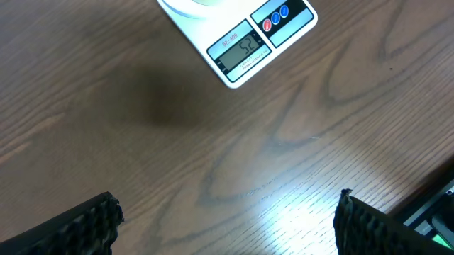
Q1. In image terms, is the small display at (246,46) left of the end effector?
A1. no

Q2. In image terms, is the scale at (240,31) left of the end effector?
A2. no

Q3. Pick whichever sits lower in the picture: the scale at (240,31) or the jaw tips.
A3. the jaw tips

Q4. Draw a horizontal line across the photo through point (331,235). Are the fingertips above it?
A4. yes

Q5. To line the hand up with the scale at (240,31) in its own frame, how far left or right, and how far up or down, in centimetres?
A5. right 1; up 5

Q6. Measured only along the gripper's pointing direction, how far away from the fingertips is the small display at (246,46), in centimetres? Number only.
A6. 24

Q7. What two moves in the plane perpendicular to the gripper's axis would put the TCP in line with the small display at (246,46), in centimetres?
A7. right 2; up 4

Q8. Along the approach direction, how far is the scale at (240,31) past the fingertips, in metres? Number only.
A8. 0.25

